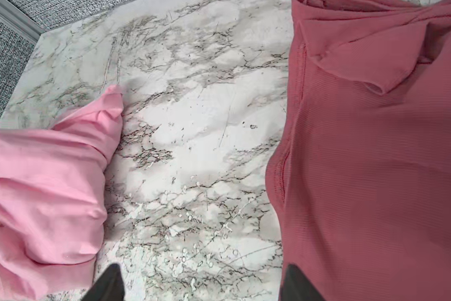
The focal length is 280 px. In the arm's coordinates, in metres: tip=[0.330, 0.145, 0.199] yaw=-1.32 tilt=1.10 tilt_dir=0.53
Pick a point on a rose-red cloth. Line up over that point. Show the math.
Rose-red cloth: pixel (442, 169)
Spot straight below the gripper: (310, 297)
Offset right in the picture ≈ 0.102 m
Offset up in the picture ≈ 0.056 m
Picture right, in the arm's axes = (cos(yaw), sin(yaw)) = (cos(-1.32), sin(-1.32)) = (0.248, -0.969)
Picture up, in the arm's axes = (-sin(yaw), cos(yaw)) = (0.969, 0.248)
Move = offset right * picture right + offset up * picture up = 0.102 * (0.248, -0.969) + 0.056 * (0.969, 0.248) = (0.080, -0.085) m
Target = tip + move = (0.330, 0.145) + (0.080, -0.085) = (0.410, 0.060) m
Length of the move = sqrt(0.080^2 + (-0.085)^2) = 0.117 m
Already lined up (within 0.02 m)? 0.117 >= 0.02, so no
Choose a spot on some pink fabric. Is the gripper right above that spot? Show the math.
Pink fabric: pixel (4, 190)
Spot straight below the gripper: (310, 297)
Offset right in the picture ≈ -0.306 m
Offset up in the picture ≈ 0.107 m
Picture right, in the arm's axes = (cos(yaw), sin(yaw)) = (cos(-1.32), sin(-1.32)) = (0.248, -0.969)
Picture up, in the arm's axes = (-sin(yaw), cos(yaw)) = (0.969, 0.248)
Move = offset right * picture right + offset up * picture up = -0.306 * (0.248, -0.969) + 0.107 * (0.969, 0.248) = (0.028, 0.323) m
Target = tip + move = (0.330, 0.145) + (0.028, 0.323) = (0.358, 0.468) m
Length of the move = sqrt(0.028^2 + 0.323^2) = 0.324 m
Lined up (within 0.02 m)? 0.324 >= 0.02, so no
